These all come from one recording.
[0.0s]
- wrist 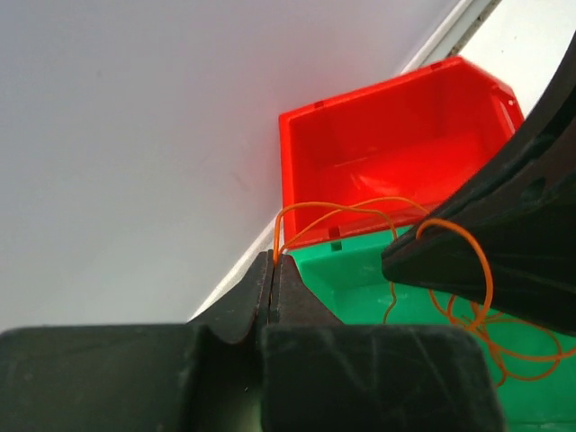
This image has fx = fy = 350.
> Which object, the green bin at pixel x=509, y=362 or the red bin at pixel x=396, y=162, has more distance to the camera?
the red bin
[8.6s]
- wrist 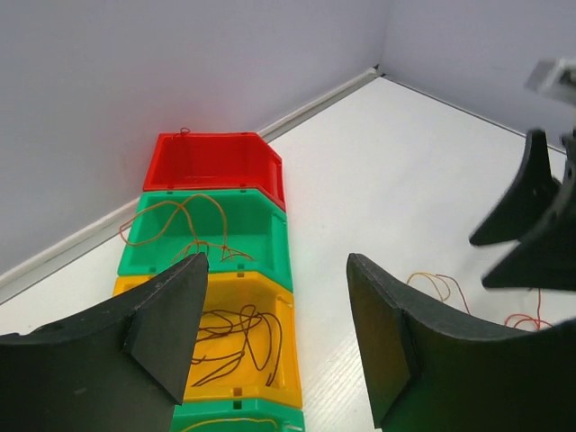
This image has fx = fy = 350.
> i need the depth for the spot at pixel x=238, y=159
536 millimeters
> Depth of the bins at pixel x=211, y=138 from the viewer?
508 millimeters
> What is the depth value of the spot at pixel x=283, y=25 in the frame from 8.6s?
568 millimeters
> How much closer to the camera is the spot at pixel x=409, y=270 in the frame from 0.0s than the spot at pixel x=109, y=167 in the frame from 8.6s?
312 millimeters
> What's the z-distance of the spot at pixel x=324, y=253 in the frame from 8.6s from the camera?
473 millimeters
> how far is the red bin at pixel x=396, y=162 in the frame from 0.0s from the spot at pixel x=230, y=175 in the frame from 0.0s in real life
145 millimeters
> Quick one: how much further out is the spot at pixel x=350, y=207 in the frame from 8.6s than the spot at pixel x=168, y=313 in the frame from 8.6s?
426 millimeters
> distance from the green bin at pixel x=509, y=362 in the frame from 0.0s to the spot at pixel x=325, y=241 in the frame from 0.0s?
139 millimeters
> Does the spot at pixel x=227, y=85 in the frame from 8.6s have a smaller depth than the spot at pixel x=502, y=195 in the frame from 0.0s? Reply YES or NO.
NO
